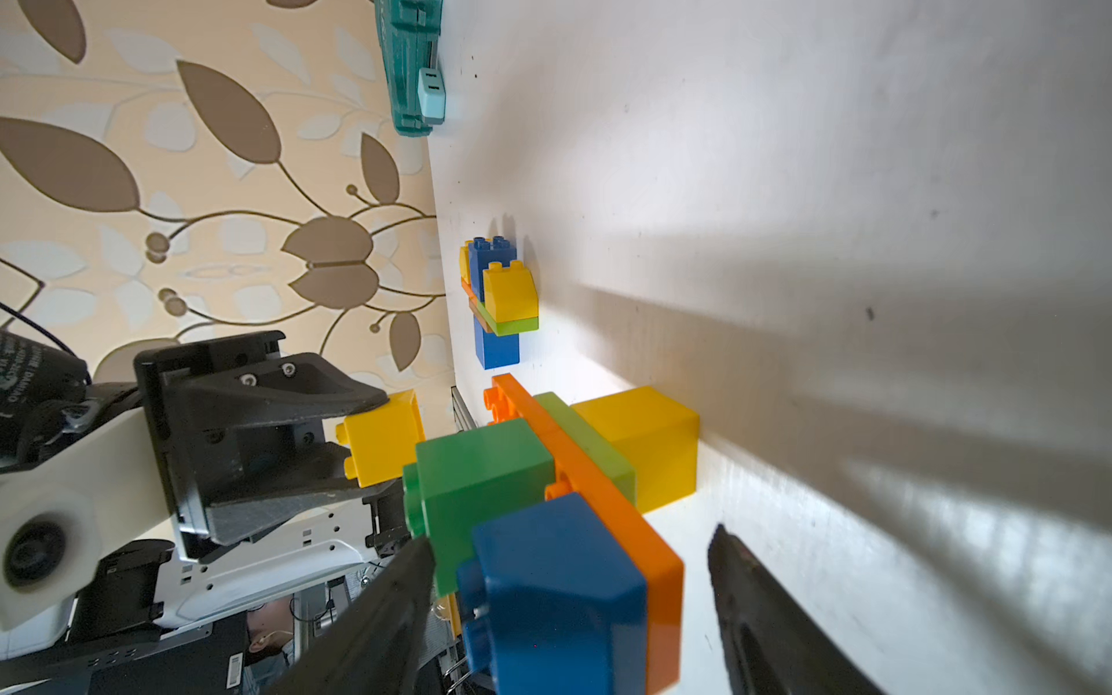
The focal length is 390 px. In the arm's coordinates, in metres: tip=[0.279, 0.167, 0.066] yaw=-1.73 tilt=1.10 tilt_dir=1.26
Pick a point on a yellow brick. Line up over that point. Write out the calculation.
Yellow brick: pixel (650, 445)
Spot straight below the gripper: (739, 486)
Error right in the picture ≈ -0.021 m
Error up in the picture ≈ 0.007 m
Picture right, in the arm's axes = (cos(yaw), sin(yaw)) = (cos(-1.73), sin(-1.73)) = (-0.159, -0.987)
Picture up, in the arm's axes = (-sin(yaw), cos(yaw)) = (0.987, -0.159)
Move = error right × picture right + error up × picture up = -0.021 × (-0.159, -0.987) + 0.007 × (0.987, -0.159) = (0.010, 0.020) m
Target = tip + move = (0.279, 0.167) + (0.010, 0.020) = (0.289, 0.187) m
Distance to move = √(0.010² + 0.020²) = 0.022 m
Lined up before moving (within 0.02 m)? 0.022 ≥ 0.02, so no
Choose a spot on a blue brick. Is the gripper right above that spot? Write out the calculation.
Blue brick: pixel (554, 584)
Spot straight below the gripper: (739, 486)
Error right in the picture ≈ 0.013 m (as if seen from straight overhead; perspective puts the point's pixel left of the landing spot)
Error up in the picture ≈ 0.012 m (as if seen from straight overhead; perspective puts the point's pixel below the landing spot)
Picture right, in the arm's axes = (cos(yaw), sin(yaw)) = (cos(-1.73), sin(-1.73)) = (-0.159, -0.987)
Picture up, in the arm's axes = (-sin(yaw), cos(yaw)) = (0.987, -0.159)
Move = error right × picture right + error up × picture up = 0.013 × (-0.159, -0.987) + 0.012 × (0.987, -0.159) = (0.010, -0.015) m
Target = tip + move = (0.279, 0.167) + (0.010, -0.015) = (0.289, 0.152) m
Distance to move = √(0.010² + (-0.015)²) = 0.018 m
Lined up (within 0.02 m)? 0.018 < 0.02, so yes
